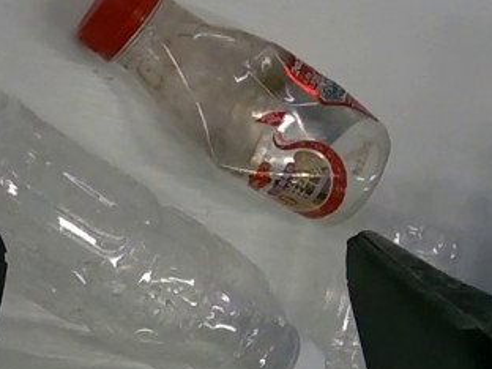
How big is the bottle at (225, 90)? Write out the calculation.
True span ≈ 14.5 cm
Endpoints: (94, 5), (374, 187)
Span in pixels = √((374 - 94)² + (187 - 5)²) = 334 px
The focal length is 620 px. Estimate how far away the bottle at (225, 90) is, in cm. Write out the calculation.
Distance from the camera = focal length × true span / span in pixels = 620 × 14.5 / 334 = 26.9 cm
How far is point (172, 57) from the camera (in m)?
0.25
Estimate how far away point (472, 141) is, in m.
0.38
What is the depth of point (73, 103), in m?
0.27
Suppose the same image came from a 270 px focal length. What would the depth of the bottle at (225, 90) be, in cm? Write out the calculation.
Distance from the camera = focal length × true span / span in pixels = 270 × 14.5 / 334 = 11.7 cm
